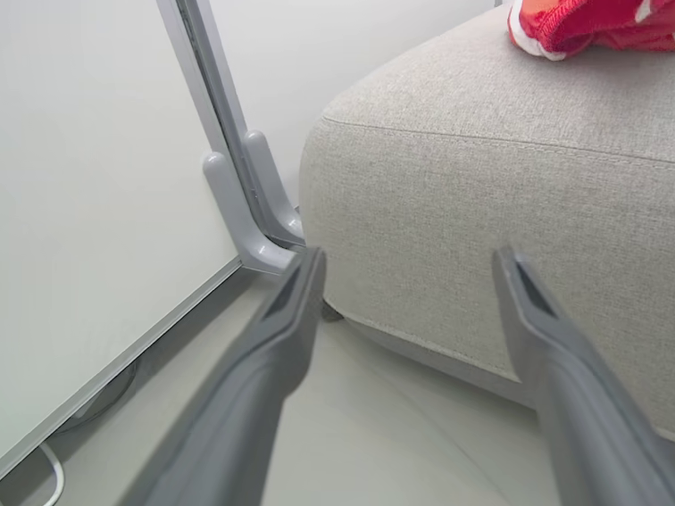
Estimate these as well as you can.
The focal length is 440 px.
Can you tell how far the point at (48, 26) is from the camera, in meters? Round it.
0.45 meters
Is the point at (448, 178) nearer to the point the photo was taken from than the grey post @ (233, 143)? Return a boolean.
true
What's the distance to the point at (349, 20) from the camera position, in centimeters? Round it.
80 centimeters
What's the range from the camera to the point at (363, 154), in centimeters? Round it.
38 centimeters
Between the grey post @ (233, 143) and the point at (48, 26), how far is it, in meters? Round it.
0.26 meters
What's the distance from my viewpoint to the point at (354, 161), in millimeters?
385 millimeters
